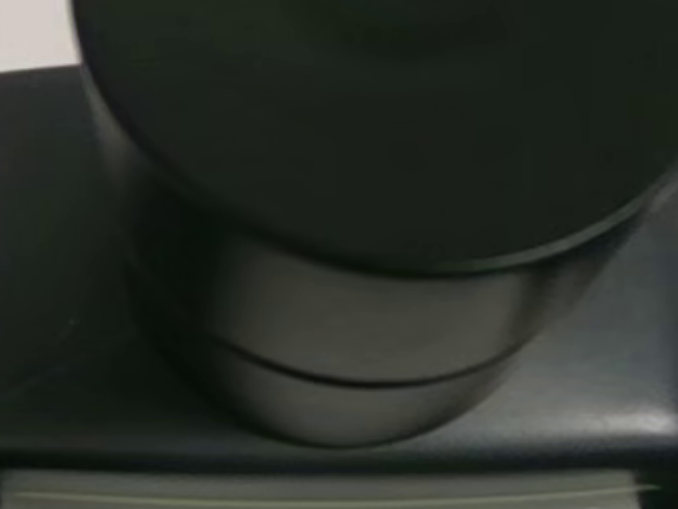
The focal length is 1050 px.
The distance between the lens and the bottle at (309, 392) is 7 centimetres.
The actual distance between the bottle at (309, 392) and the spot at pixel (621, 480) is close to 3 centimetres.
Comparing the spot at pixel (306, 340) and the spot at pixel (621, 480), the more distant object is the spot at pixel (621, 480).
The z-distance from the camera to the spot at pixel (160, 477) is 8 centimetres.
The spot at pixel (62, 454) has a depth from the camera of 8 centimetres.
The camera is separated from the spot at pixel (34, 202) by 9 centimetres.
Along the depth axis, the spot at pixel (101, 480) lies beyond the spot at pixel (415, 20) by 2 centimetres.
